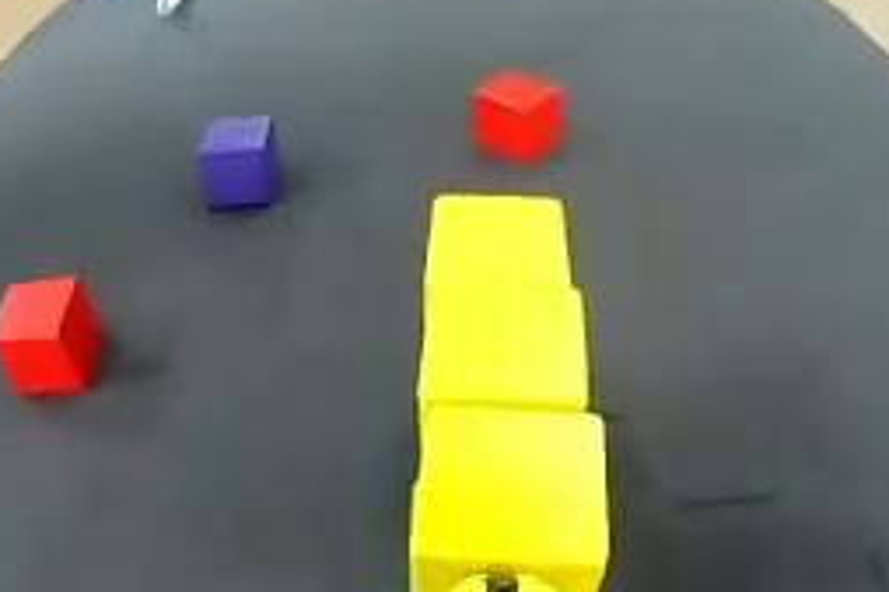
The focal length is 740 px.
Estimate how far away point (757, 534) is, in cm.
20.8
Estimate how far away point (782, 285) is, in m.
0.291
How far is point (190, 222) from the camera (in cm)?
30.1
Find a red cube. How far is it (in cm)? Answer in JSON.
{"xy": [43, 338], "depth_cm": 20.9}
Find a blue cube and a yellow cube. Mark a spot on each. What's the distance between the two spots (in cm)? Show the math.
Blue cube: pixel (239, 166), depth: about 29.6 cm
Yellow cube: pixel (512, 495), depth: about 11.4 cm
Difference across the image: about 15.2 cm
Depth difference = 29.6 - 11.4 = 18.2 cm
Total distance = sqrt(difference across the image^2 + depth difference^2) = sqrt(15.2^2 + 18.2^2) = 23.7 cm
